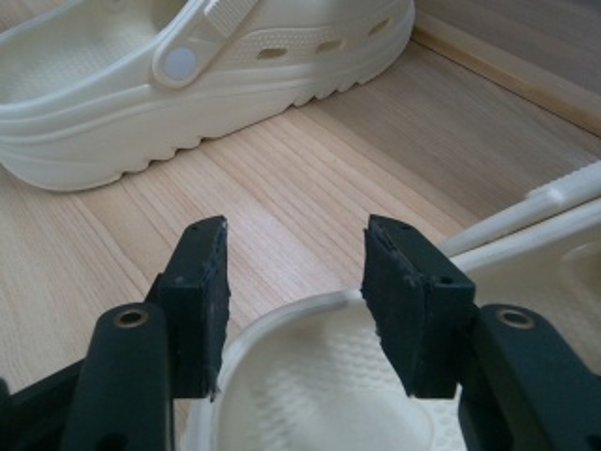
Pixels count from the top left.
[request] Report the depth difference of the spot at pixel column 470, row 168 with respect to the spot at pixel column 412, row 423.
[1] 83 mm
[2] 226 mm
[3] 137 mm
[4] 374 mm
[reply] [1]
[request] I'd like the distance from the camera to the spot at pixel column 213, row 117.
[1] 111 mm
[2] 213 mm
[3] 410 mm
[reply] [2]
[request] Under 100 mm from the camera, the spot at pixel column 76, row 98?
[1] Yes
[2] No
[reply] [2]
[request] How much further from the camera does the spot at pixel column 573, row 121 appear to be than the spot at pixel column 2, row 62?
[1] 57 mm
[2] 91 mm
[reply] [1]
